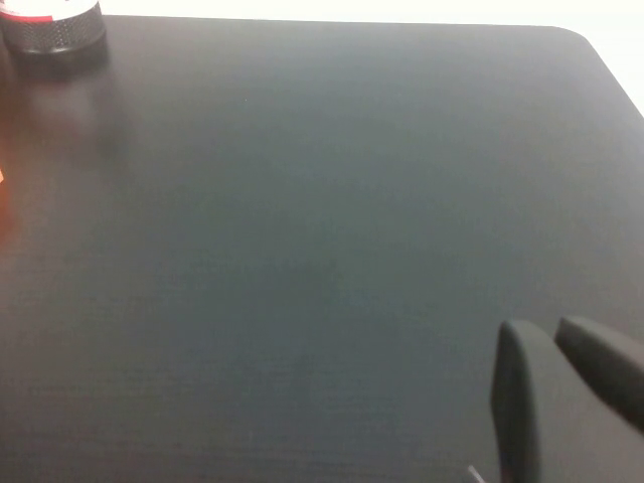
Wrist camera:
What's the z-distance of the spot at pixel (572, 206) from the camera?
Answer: 37.3cm.
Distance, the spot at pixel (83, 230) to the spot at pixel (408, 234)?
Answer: Somewhere around 18.0cm.
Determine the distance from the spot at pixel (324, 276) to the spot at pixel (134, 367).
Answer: Straight line: 10.5cm.
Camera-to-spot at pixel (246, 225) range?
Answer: 34.3cm or so.
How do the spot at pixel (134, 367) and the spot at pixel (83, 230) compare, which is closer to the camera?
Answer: Going with the spot at pixel (134, 367).
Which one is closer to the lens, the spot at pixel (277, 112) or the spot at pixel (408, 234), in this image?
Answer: The spot at pixel (408, 234) is nearer the lens.
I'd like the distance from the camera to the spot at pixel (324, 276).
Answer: Roughly 31.6cm.
